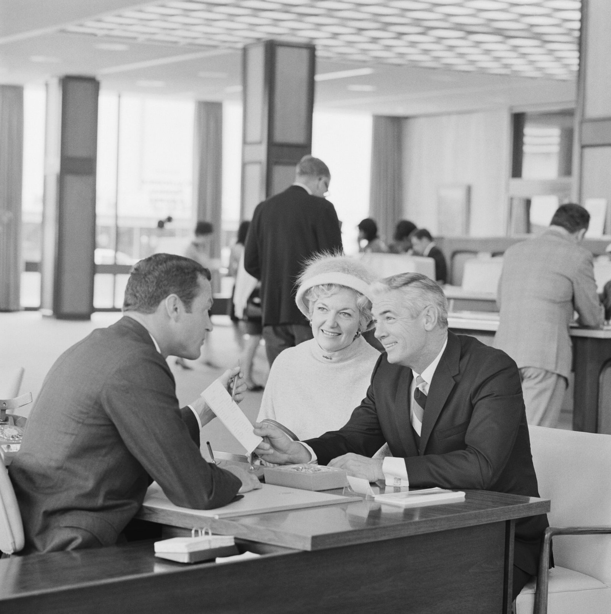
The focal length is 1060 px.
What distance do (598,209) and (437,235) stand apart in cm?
1233

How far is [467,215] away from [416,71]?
16.5 feet

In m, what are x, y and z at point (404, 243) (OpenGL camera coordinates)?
(1.29, 0.83, -13.83)

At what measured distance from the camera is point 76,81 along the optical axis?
17500 mm

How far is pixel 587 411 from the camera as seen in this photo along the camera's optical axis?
22.5ft

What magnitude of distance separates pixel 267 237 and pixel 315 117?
590 inches

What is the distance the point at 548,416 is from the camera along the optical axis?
6574mm

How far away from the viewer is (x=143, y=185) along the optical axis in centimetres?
2036

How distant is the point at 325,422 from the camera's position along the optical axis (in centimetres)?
364

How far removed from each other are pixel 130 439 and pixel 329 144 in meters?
19.9

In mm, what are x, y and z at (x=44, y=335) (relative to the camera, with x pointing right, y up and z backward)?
(-3624, -401, -14773)

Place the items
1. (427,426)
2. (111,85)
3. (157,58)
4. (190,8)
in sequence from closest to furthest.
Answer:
(427,426), (190,8), (157,58), (111,85)

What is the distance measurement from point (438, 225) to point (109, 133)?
21.6 ft

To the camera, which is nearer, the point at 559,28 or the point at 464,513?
the point at 464,513

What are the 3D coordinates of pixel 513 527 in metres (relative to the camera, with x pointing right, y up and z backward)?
(0.50, -0.53, -2.56)

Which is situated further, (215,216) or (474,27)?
(215,216)

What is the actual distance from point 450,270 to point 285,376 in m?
9.35

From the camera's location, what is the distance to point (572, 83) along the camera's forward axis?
1652 cm

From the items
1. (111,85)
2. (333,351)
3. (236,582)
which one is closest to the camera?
(236,582)

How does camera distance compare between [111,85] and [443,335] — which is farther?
[111,85]

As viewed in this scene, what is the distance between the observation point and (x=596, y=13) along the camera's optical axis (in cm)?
842

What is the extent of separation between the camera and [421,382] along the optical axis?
3.04 metres

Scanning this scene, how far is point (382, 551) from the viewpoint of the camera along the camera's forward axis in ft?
7.56
